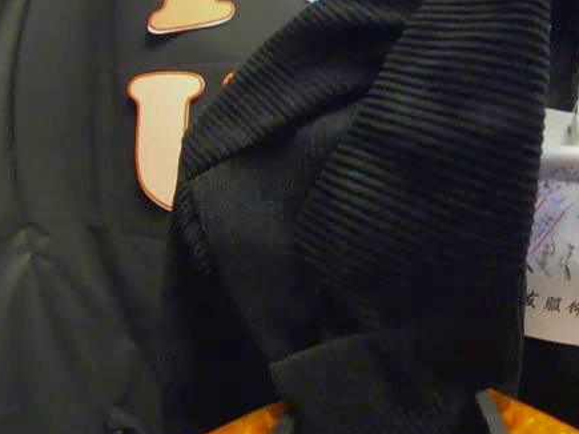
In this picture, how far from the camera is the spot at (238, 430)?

0.107 meters.

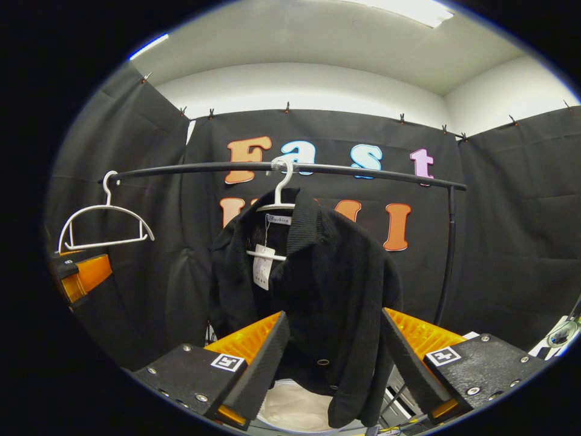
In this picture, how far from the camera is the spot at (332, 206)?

1.054 meters.

